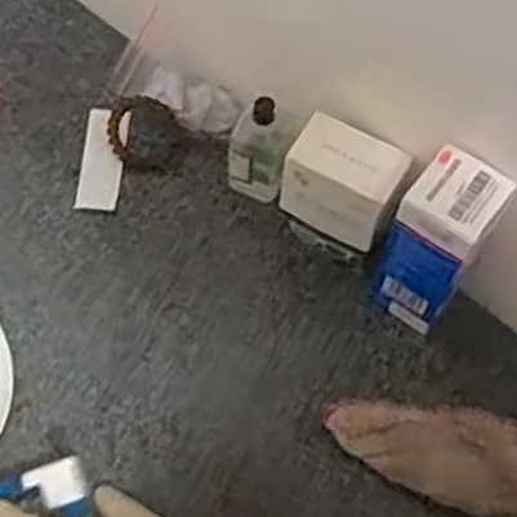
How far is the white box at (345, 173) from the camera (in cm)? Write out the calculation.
Endpoints: (286, 154), (389, 204)
Physical span ≈ 7.3 cm
Span in the image = √((389 - 286)² + (204 - 154)²) = 114 px
Focal length ≈ 910 px
Distance = focal length × physical span / span in the image = 910 × 7.3 / 114 = 58.3 cm
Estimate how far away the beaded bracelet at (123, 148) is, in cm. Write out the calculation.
Endpoints: (140, 95), (140, 171)
Physical span ≈ 5.7 cm
Span in the image = 171 - 95 = 76 px
Distance = focal length × physical span / span in the image = 910 × 5.7 / 76 = 68.2 cm
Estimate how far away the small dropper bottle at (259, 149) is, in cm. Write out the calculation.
Endpoints: (273, 98), (243, 194)
Physical span ≈ 7.0 cm
Span in the image = √((273 - 243)² + (194 - 98)²) = 101 px
Distance = focal length × physical span / span in the image = 910 × 7.0 / 101 = 63.1 cm
